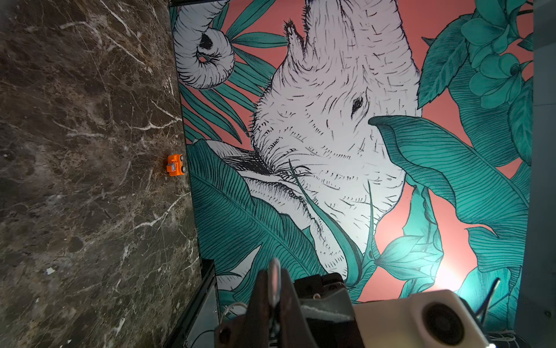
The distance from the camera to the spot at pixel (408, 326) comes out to 0.14 metres.
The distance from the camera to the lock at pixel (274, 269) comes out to 0.08 metres.
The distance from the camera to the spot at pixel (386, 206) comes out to 0.57 metres.
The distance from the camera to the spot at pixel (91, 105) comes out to 0.26 metres.
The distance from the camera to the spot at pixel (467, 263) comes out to 0.58 metres.
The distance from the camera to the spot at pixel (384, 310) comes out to 0.16 metres.
